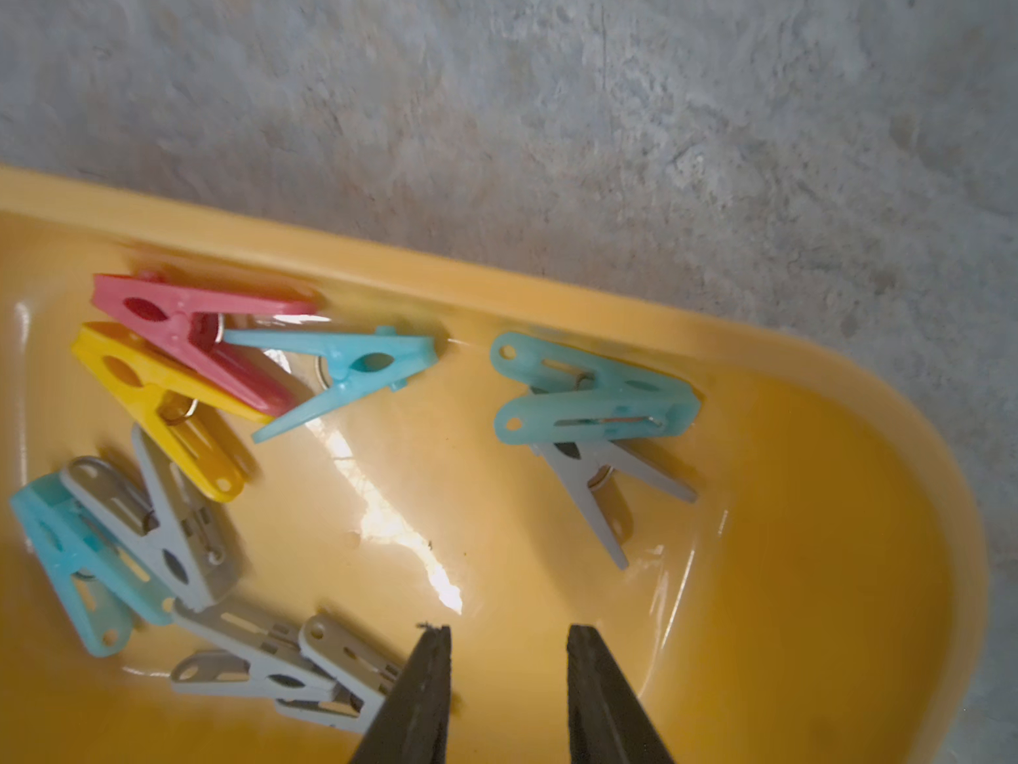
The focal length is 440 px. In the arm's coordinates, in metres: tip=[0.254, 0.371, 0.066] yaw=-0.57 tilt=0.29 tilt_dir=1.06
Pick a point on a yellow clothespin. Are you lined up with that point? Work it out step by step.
Yellow clothespin: pixel (164, 398)
Spot straight below the gripper: (516, 534)
Gap right in the image: about -0.098 m
Gap up in the image: about 0.042 m
Image right, in the arm's axes = (cos(yaw), sin(yaw)) = (cos(-0.57), sin(-0.57)) = (0.842, -0.540)
Image up, in the arm's axes = (-sin(yaw), cos(yaw)) = (0.540, 0.842)
Move = gap right * image right + gap up * image up = -0.098 * (0.842, -0.540) + 0.042 * (0.540, 0.842) = (-0.060, 0.088) m
Goal = tip + move = (0.254, 0.371) + (-0.060, 0.088) = (0.194, 0.459) m
Length of the move = sqrt((-0.060)^2 + 0.088^2) = 0.107 m
Lined up (within 0.02 m)? 0.107 >= 0.02, so no
